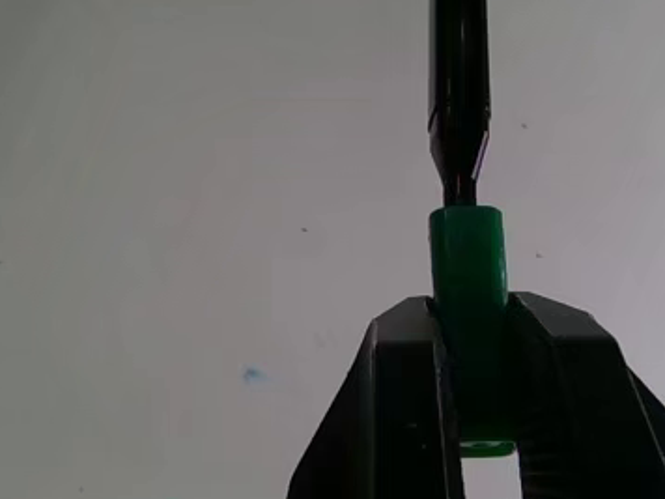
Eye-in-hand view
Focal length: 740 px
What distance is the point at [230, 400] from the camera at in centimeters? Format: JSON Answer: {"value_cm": 20}
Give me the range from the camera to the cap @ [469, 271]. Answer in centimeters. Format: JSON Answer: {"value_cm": 10}
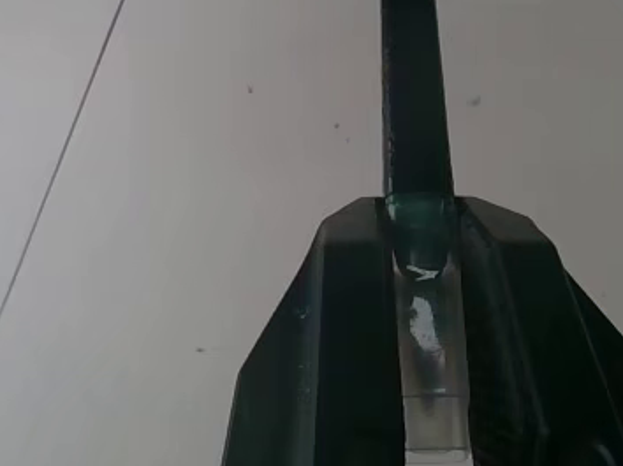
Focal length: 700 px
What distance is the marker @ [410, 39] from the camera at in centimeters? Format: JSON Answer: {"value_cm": 11}
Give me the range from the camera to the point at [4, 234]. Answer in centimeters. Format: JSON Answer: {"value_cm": 29}
